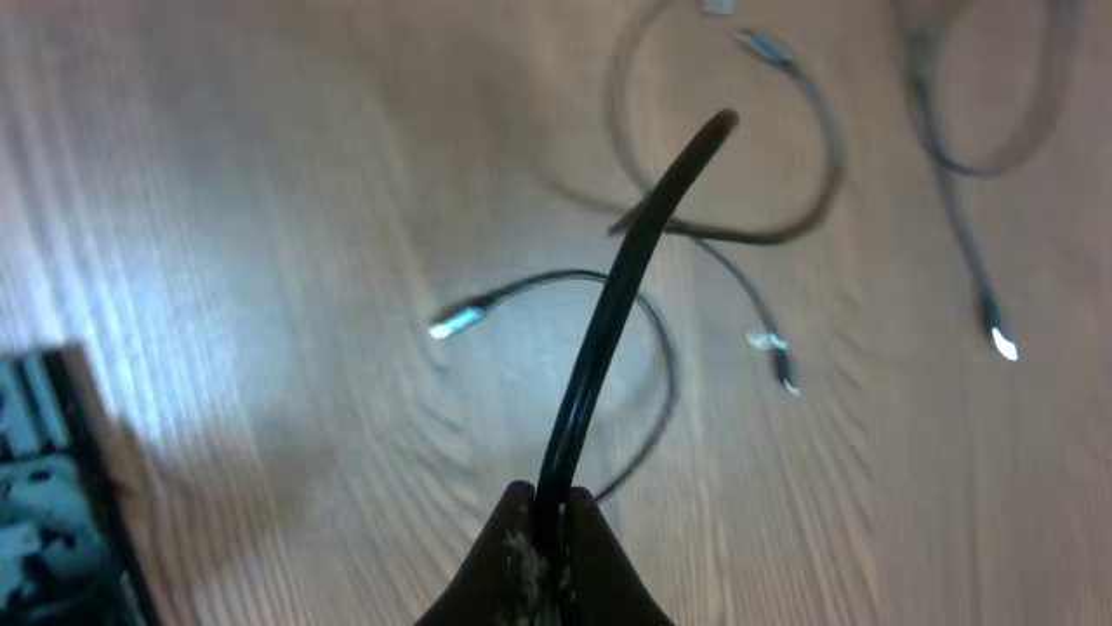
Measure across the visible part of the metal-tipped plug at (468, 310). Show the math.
Real size: about 4.3 cm
Endpoints: (428, 331), (492, 299)
Size in the image = sqrt((492 - 428)^2 + (331 - 299)^2) = 72 px
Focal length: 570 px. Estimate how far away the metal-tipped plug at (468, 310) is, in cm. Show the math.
Depth = focal length * real size / size in the image = 570 * 4.3 / 72 = 34.0 cm
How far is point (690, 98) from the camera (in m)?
0.350
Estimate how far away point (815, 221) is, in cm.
37.8
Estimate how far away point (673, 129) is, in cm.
35.1
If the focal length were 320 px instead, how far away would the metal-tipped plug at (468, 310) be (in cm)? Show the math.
Depth = focal length * real size / size in the image = 320 * 4.3 / 72 = 19.1 cm
